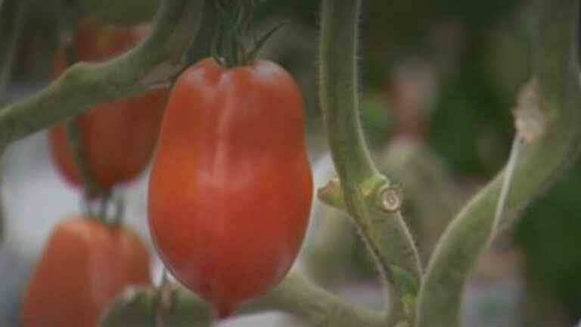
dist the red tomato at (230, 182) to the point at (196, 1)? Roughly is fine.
8 cm
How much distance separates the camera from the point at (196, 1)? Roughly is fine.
92 cm
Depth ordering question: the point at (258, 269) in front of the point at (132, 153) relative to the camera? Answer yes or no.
Yes
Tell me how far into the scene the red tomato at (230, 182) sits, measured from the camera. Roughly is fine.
89 cm
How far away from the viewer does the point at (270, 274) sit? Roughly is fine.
89 cm
